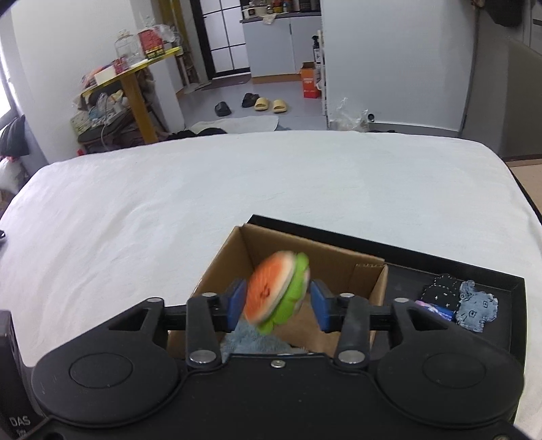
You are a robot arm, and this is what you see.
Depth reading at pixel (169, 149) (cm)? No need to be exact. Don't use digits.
Sixty-three centimetres
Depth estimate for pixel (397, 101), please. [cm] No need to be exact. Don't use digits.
One hundred twenty-six centimetres
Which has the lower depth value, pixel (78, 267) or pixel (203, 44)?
Pixel (78, 267)
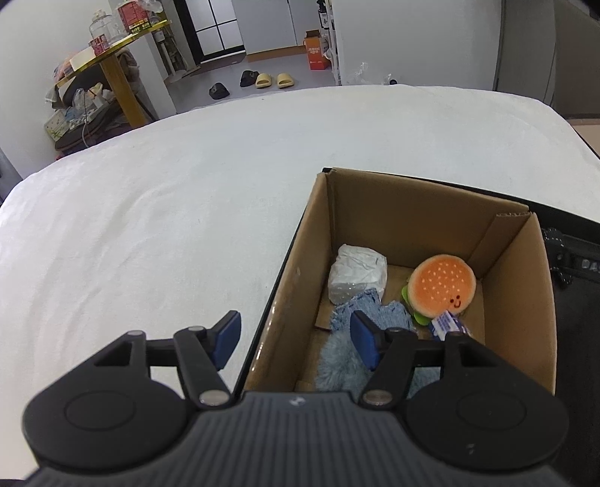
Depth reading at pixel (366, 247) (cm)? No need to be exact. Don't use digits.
Twenty-two centimetres
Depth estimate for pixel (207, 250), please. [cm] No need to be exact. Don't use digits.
Twenty-nine centimetres
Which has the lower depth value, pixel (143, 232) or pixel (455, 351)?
Pixel (455, 351)
